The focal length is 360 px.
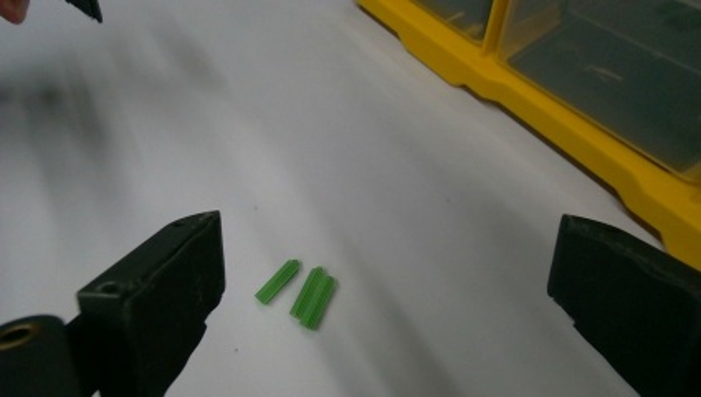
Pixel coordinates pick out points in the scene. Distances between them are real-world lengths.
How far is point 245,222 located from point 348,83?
11.6 cm

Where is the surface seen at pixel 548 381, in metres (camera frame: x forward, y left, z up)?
(0.143, -0.080, -0.074)

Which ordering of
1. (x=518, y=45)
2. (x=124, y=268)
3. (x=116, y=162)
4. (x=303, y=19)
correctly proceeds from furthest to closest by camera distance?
(x=303, y=19)
(x=116, y=162)
(x=518, y=45)
(x=124, y=268)

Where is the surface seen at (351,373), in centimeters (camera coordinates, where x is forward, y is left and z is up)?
(15.4, -0.1, -7.5)

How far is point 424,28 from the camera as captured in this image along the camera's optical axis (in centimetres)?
22.6

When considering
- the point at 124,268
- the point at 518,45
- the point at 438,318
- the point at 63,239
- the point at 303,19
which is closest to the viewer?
the point at 124,268

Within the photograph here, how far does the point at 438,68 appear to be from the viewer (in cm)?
23.1

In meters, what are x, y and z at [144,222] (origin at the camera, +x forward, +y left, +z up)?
(0.206, 0.118, -0.014)

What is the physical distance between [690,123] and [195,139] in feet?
0.826

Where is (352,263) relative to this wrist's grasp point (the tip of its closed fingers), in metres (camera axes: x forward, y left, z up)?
(0.066, 0.007, -0.026)

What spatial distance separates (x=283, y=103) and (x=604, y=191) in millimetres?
193

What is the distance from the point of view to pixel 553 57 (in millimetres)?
173

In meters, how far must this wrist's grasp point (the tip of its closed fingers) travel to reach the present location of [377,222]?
0.076

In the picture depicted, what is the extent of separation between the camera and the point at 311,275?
174 millimetres

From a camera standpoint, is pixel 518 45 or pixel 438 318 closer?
pixel 438 318

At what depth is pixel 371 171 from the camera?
205 millimetres

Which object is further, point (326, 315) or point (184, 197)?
point (184, 197)

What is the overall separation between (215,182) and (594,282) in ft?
0.633

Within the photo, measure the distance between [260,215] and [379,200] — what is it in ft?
0.217

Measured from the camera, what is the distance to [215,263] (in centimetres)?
8.4

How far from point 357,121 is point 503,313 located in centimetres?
13.5

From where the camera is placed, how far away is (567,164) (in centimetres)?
19.1

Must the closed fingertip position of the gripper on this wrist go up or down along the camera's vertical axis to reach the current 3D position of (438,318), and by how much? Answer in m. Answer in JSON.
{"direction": "down", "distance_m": 0.047}

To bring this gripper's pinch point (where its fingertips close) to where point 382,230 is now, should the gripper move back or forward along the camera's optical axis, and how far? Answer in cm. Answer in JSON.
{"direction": "forward", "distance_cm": 7.3}

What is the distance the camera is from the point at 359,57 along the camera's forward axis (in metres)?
0.256

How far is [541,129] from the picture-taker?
7.55 inches

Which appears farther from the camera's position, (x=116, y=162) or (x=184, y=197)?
(x=116, y=162)
